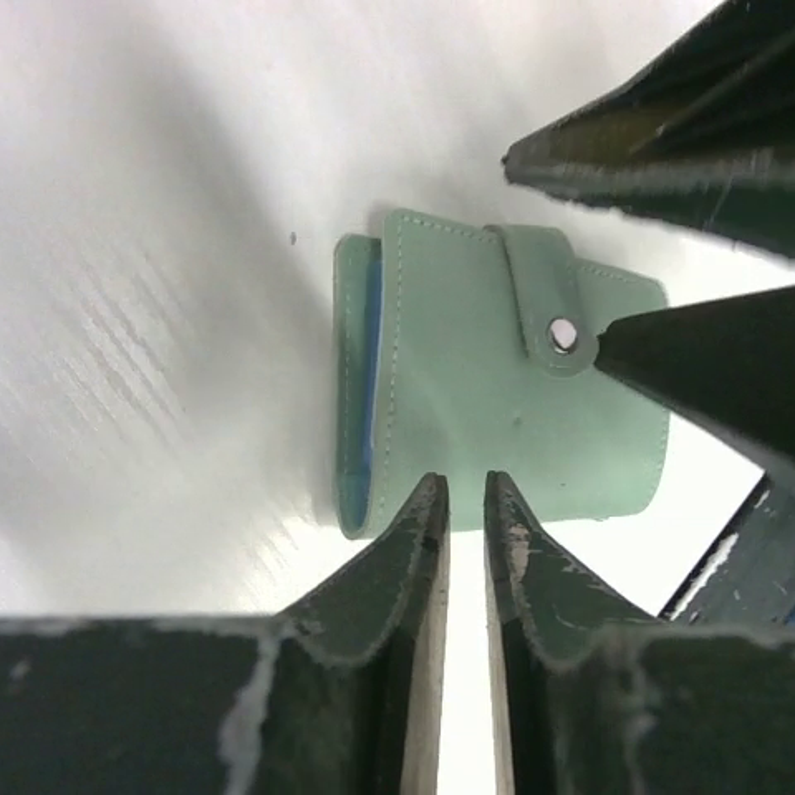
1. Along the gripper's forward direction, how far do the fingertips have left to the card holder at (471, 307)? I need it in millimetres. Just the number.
51
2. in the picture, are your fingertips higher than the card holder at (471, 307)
no
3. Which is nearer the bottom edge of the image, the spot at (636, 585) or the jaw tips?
the spot at (636, 585)
